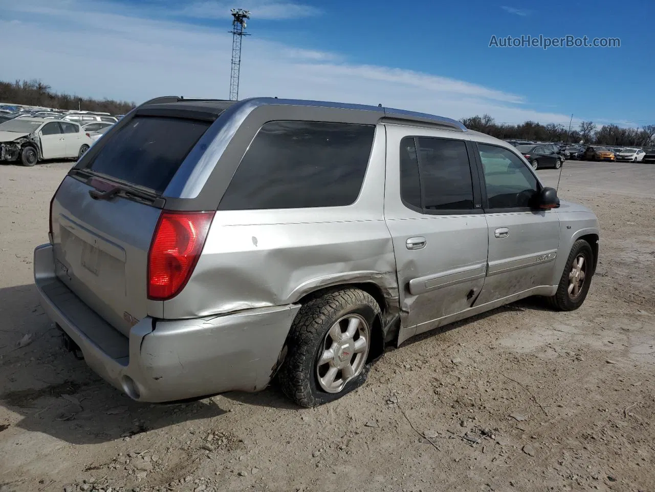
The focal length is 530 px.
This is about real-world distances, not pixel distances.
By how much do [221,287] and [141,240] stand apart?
0.46m

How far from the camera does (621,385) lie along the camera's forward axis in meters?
3.93

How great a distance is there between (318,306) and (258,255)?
0.58 m

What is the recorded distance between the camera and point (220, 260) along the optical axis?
105 inches

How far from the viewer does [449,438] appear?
314 cm

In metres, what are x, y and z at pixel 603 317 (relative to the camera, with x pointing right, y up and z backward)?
(2.82, -0.73, -5.47)

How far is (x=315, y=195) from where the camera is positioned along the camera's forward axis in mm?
3148

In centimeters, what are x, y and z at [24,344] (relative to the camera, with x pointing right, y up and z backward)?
(-227, -73, -399)

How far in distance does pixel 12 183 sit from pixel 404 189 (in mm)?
11778

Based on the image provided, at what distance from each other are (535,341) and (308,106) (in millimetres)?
2970

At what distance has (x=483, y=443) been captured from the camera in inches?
123

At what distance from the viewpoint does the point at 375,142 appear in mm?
3533

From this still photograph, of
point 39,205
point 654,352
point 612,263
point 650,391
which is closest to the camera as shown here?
point 650,391

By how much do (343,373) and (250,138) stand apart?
63.6 inches

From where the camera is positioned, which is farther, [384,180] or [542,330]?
[542,330]

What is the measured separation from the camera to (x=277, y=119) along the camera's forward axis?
305 centimetres

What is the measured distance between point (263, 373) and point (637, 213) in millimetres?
13198

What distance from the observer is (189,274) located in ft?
8.51

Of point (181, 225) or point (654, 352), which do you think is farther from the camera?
point (654, 352)

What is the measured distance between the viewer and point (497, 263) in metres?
4.36

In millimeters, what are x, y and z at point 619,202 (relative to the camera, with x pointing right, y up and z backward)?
(8626, 1278, -15766)

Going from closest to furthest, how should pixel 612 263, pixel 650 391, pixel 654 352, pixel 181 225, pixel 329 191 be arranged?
pixel 181 225
pixel 329 191
pixel 650 391
pixel 654 352
pixel 612 263

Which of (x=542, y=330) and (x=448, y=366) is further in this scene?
(x=542, y=330)
